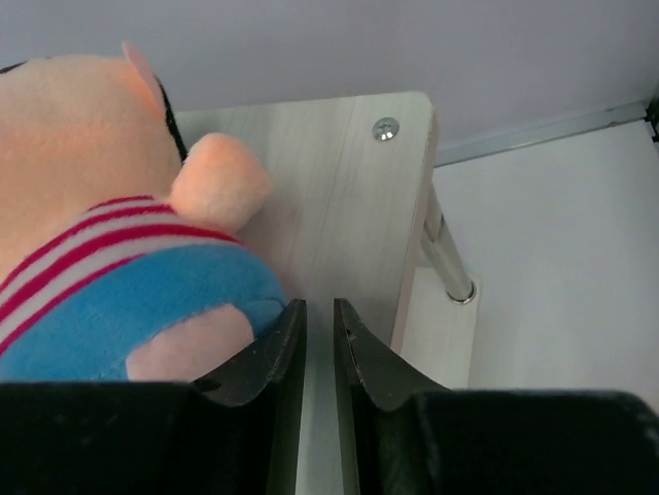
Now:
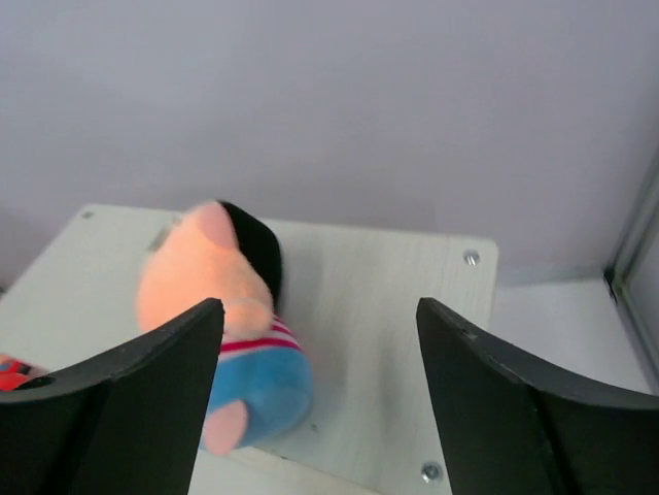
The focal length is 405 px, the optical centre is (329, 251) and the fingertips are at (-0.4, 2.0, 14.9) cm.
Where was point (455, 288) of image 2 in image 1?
[358, 178]
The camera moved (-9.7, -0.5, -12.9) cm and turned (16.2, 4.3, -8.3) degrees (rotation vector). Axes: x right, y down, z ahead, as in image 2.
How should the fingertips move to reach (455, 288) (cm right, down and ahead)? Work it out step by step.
In image 1: (358, 178)
Lens distortion: small
With the camera's turn undone = (358, 178) rotated by (-16.2, -4.3, 8.3) degrees = (329, 296)
Shift in x = 329 − 455 = -126 px
Pixels from centre = 329 − 329 = 0 px
Depth = (focal length × move right − pixels from centre × move ahead) ÷ shift = (405 × (-9.7) − 0 × (-12.9)) ÷ (-126) = (-3928.5 − 0) ÷ (-126) = -3928.5 ÷ (-126) = 31.2 cm
Right of the camera = (x − centre x) × depth ÷ focal length = (455 − 329) × 31.2 ÷ 405 = 9.7 cm
Down from the camera = (y − centre y) × depth ÷ focal length = (288 − 251) × 31.2 ÷ 405 = 2.9 cm
From the fingertips = (right, down, depth) − fingertips = (9.7, 2.9, 31.2) − (-0.4, 2.0, 14.9) = (10.1, 0.9, 16.3) cm
If I closed now, would that point be between the fingertips? no
